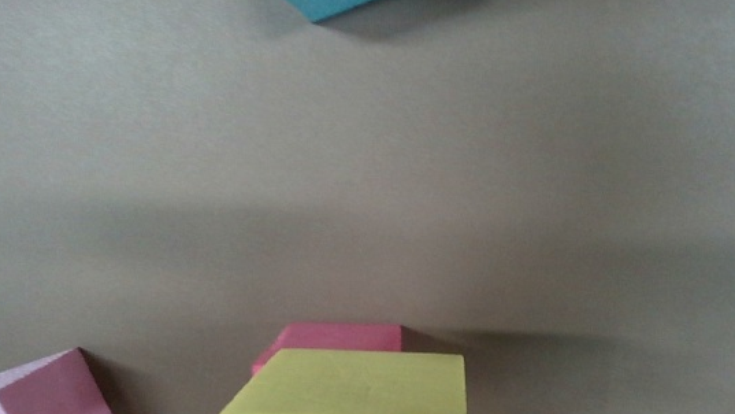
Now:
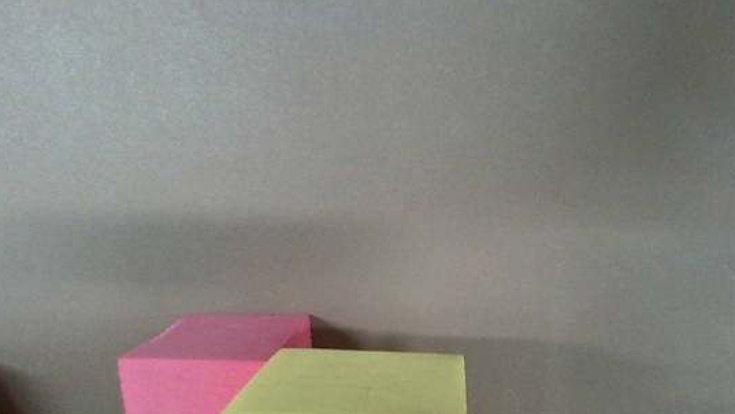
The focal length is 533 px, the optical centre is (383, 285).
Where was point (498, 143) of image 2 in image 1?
[579, 178]
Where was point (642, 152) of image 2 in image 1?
[707, 189]
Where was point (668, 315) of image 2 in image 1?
[724, 333]
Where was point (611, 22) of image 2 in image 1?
[685, 75]
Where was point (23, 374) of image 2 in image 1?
[135, 372]
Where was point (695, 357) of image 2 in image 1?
out of view
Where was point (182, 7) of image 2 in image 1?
[301, 52]
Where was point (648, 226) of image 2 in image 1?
[709, 254]
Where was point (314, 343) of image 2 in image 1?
[402, 350]
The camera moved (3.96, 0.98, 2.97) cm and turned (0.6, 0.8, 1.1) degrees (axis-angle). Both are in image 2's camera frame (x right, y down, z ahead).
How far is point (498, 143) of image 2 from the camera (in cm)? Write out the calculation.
Match in image 1: (579, 178)
Lens distortion: small
Without the rotation = (579, 178) rotated by (-0.6, -0.8, -1.1) degrees = (568, 181)
Shift in x = 568 - 498 = 70 px
Pixels from centre = 568 - 383 = 185 px
Depth = (focal length * move right - pixels from centre * move ahead) / shift = (533 * 3.96 - 185 * 2.97) / 70 = (2110.68 - 549.45) / 70 = 1561.23 / 70 = 22.3 cm
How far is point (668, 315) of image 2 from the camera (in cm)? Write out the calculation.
Match in image 1: (724, 333)
Lens distortion: small
Without the rotation = (724, 333) rotated by (-0.6, -0.8, -1.1) degrees = (715, 332)
Shift in x = 715 - 668 = 47 px
Pixels from centre = 715 - 383 = 332 px
Depth = (focal length * move right - pixels from centre * move ahead) / shift = (533 * 3.96 - 332 * 2.97) / 47 = (2110.68 - 986.04) / 47 = 1124.64 / 47 = 23.9 cm
